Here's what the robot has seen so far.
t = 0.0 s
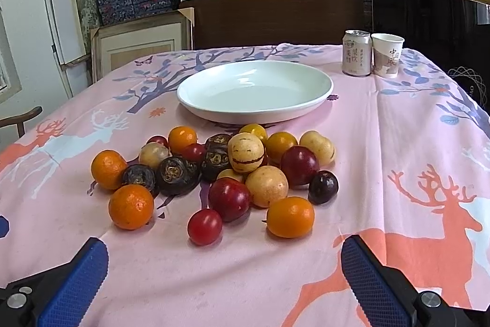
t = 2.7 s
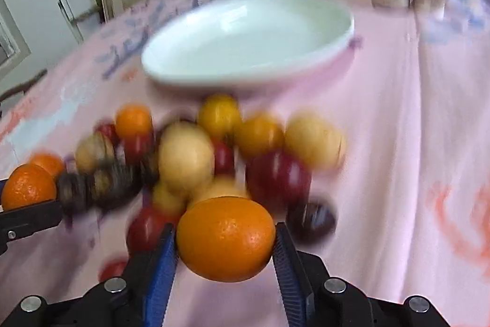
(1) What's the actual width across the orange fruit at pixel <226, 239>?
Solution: 0.039 m
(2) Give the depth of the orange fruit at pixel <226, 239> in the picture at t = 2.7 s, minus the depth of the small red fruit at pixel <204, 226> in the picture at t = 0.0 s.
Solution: -0.134 m
